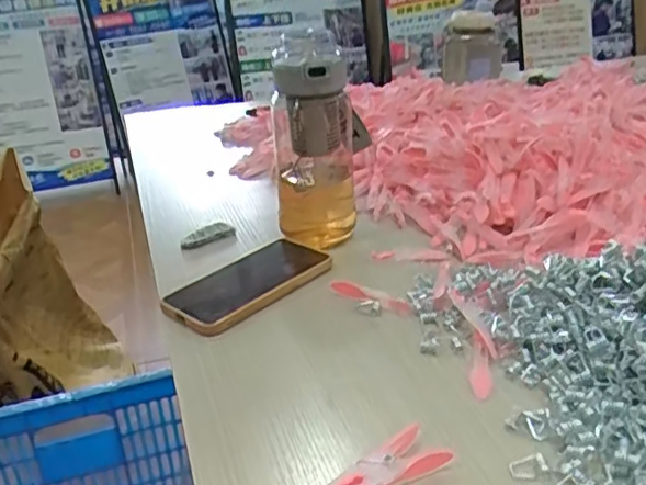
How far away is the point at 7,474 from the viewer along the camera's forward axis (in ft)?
3.311

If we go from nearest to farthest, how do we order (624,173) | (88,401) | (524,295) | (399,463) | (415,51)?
(399,463)
(524,295)
(624,173)
(88,401)
(415,51)

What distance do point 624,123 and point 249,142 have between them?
554 mm

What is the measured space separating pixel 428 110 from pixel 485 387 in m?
0.589

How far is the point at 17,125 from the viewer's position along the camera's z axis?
266.4 centimetres

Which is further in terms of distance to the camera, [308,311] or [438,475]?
[308,311]

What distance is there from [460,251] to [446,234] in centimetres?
3.3

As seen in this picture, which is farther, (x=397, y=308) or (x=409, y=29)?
(x=409, y=29)

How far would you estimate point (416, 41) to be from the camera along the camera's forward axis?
2530 mm

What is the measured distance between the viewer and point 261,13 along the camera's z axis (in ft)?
8.364

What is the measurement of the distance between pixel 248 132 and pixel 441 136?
1.325 ft

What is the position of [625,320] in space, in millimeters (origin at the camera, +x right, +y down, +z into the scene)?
(210, 54, 444)

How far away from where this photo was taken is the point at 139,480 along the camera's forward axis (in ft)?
3.581

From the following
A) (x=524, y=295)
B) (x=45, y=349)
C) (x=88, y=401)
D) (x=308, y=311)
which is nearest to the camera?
(x=524, y=295)

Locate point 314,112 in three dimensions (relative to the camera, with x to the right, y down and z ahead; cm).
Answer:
(-0.8, -12.2, 60.1)

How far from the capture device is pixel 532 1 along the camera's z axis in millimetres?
2643

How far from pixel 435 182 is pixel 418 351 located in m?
0.271

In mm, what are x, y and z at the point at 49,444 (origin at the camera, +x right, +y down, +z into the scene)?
(-430, 319, 1010)

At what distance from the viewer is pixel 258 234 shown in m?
0.719

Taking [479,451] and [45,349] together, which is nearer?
[479,451]

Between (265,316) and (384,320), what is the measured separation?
3.99 inches

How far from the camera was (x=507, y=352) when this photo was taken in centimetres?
48.0

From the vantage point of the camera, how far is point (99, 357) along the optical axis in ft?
4.922
